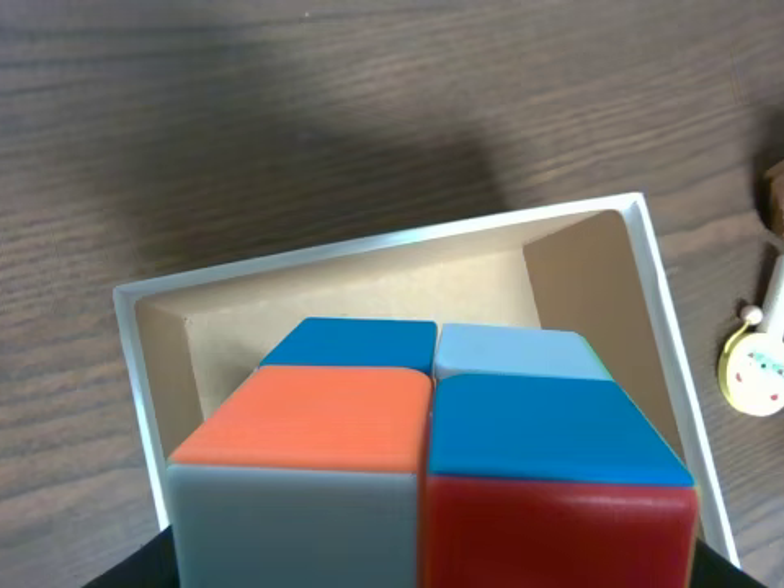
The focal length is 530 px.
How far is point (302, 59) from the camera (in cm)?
27.7
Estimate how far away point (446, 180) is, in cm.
29.0
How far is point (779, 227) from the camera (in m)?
0.34
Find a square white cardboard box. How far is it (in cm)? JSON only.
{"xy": [549, 267], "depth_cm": 26.9}
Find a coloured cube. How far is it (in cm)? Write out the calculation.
Location: (479, 348)
Opposite edges: (436, 351), (593, 351)
Size in pixels = 593 - 436 = 157 px
Physical size: about 2.6 cm
Depth = focal length * physical size / size in pixels = 530 * 2.6 / 157 = 8.8 cm
